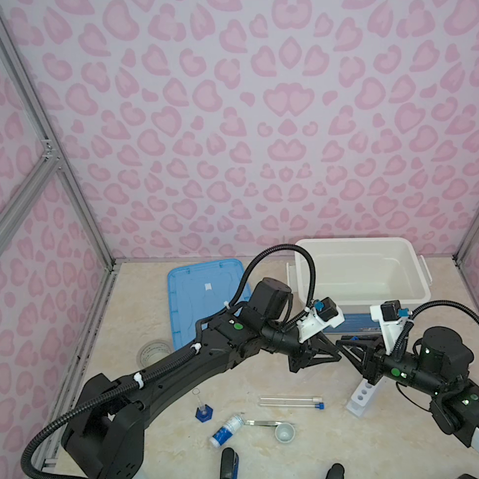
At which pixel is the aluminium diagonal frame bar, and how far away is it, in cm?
(48, 166), 89.1 cm
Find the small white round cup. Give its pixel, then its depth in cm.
(285, 432), 85.6 cm
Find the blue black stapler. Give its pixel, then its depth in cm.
(228, 474), 76.6 cm
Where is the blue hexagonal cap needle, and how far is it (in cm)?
(203, 413), 89.2 cm
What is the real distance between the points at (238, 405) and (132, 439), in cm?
49.1
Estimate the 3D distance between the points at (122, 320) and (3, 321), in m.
0.322
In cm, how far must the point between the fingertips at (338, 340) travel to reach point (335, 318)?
9.0
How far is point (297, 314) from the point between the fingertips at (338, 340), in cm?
13.6
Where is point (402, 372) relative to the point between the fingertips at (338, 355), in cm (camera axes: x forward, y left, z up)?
-9.9, -9.3, -1.3
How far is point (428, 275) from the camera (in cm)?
95.4
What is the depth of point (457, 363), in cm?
55.6
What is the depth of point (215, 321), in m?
0.612
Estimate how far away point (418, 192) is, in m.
1.080
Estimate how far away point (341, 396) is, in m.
0.921
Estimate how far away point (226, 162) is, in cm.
100.3
